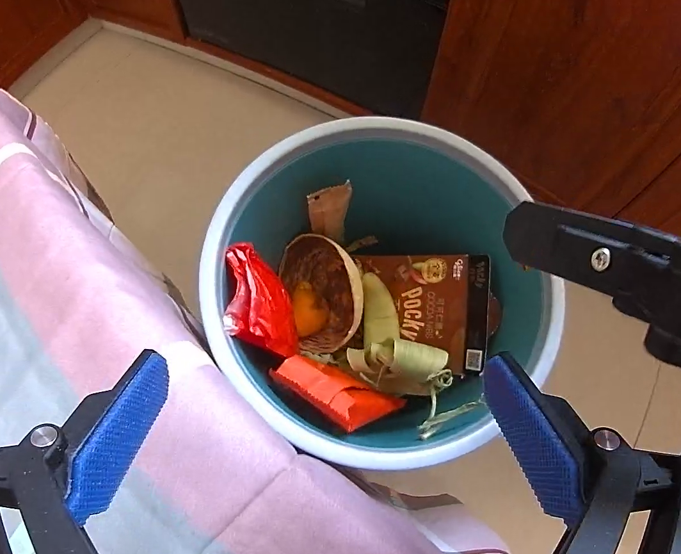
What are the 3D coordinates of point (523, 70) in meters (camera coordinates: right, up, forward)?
(0.246, 0.265, 0.426)

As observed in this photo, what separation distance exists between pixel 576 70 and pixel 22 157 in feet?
1.892

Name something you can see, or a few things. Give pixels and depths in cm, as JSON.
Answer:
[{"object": "orange peel", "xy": [310, 312], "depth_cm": 35.2}, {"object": "bin", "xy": [495, 211], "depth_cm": 28.1}]

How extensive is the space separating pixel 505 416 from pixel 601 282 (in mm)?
44

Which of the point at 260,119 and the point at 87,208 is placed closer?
the point at 87,208

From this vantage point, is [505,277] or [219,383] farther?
[505,277]

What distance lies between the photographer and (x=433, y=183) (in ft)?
0.988

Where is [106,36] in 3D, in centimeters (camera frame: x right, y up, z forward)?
(-77.5, 78.4, 95.3)

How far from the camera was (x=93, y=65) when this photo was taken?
0.903 meters

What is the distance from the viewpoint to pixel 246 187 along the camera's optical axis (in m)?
0.244

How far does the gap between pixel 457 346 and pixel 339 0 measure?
0.513 m

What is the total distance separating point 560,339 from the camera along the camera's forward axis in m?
0.221

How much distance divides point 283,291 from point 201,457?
145 mm

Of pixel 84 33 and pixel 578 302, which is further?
pixel 84 33

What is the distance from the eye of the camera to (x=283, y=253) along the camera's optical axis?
0.356 meters

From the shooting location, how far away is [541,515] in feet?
1.821

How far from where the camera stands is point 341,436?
22.1 cm

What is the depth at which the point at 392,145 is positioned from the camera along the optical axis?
28.0 cm
